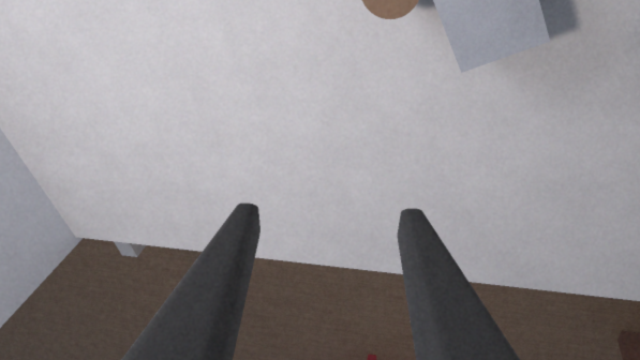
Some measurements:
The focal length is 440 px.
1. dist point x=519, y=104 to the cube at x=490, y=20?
Roughly 121 mm.
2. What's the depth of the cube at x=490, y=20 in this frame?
Roughly 298 mm.
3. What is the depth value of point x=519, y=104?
Roughly 393 mm.
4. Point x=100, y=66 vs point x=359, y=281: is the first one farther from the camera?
No.
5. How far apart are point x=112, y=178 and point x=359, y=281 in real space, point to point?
Roughly 1328 mm.
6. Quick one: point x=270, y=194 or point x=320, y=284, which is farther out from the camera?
Point x=320, y=284.
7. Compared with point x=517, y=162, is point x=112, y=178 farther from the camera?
Yes.
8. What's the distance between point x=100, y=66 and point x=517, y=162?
Roughly 462 mm.
